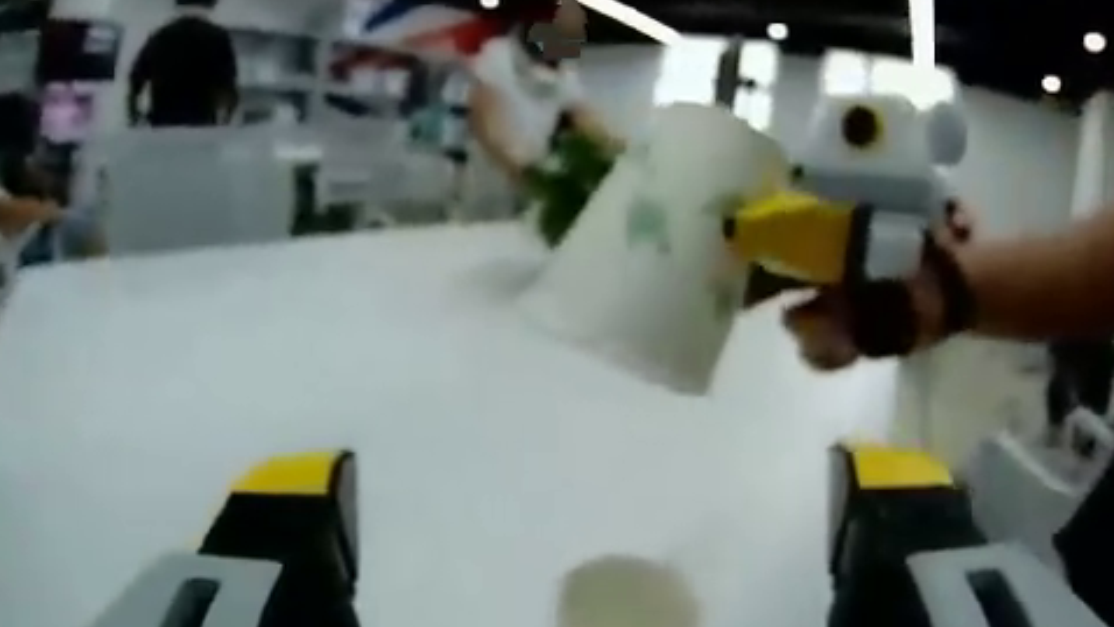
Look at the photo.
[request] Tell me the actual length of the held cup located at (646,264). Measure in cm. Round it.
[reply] 8cm end to end.
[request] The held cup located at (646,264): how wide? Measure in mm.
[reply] It measures about 54mm.
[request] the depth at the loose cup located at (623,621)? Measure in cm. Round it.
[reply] About 18cm.
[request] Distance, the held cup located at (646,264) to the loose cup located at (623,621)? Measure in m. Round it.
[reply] Straight line: 0.18m.
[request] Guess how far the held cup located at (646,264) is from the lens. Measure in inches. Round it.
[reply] Roughly 5in from the viewpoint.
